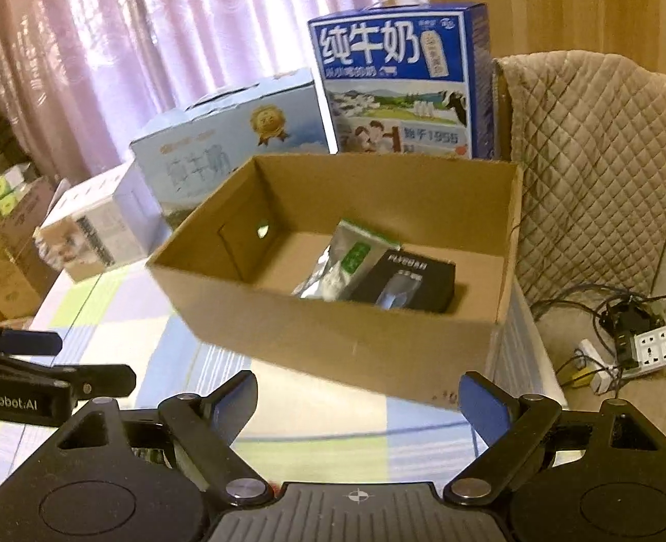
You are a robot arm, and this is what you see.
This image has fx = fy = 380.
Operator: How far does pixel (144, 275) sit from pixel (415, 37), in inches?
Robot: The actual distance between pixel (415, 37) and pixel (144, 275) is close to 20.5 inches.
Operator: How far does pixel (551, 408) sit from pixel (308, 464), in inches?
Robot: The actual distance between pixel (308, 464) and pixel (551, 408) is close to 10.7 inches.
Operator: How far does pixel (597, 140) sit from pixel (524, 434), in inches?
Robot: The actual distance between pixel (524, 434) and pixel (597, 140) is close to 24.7 inches.
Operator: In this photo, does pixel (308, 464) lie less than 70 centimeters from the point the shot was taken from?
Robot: Yes
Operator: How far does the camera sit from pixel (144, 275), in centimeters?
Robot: Pixel (144, 275) has a depth from the camera of 57.0 centimeters.
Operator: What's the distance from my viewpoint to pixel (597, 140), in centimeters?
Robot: The z-distance from the camera to pixel (597, 140) is 49.3 centimeters.
